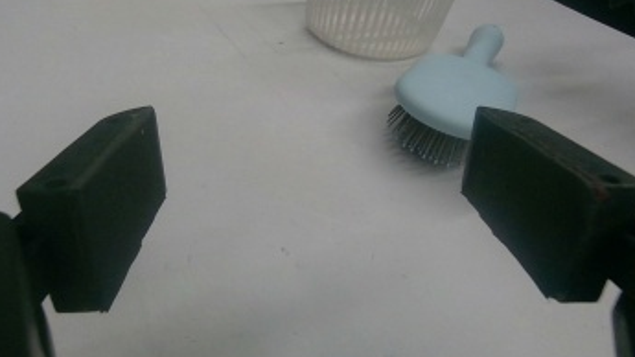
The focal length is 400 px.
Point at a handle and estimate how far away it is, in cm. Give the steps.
Position in the image: (484, 41)
Edges: (470, 37), (499, 49)
Size in the image = sqrt((499 - 470)^2 + (49 - 37)^2) = 31 px
True size ≈ 2.6 cm
Depth = focal length * true size / size in the image = 400 * 2.6 / 31 = 33.5 cm
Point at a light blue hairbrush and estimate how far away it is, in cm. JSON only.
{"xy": [450, 83], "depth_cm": 24.6}
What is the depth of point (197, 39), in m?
0.320
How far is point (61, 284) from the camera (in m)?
0.072
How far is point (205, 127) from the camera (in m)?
0.238
